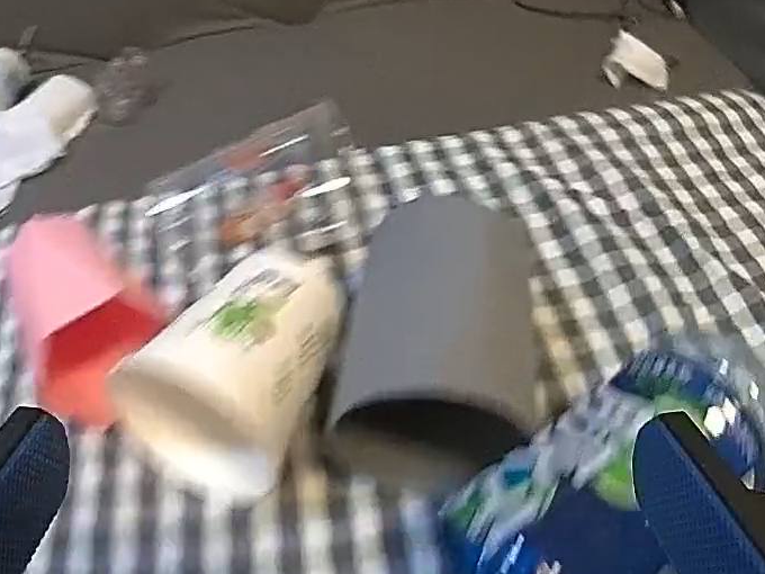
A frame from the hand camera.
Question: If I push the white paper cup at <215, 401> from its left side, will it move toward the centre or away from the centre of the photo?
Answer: Toward the centre.

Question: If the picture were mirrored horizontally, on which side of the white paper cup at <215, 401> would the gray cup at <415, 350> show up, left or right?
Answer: Left.

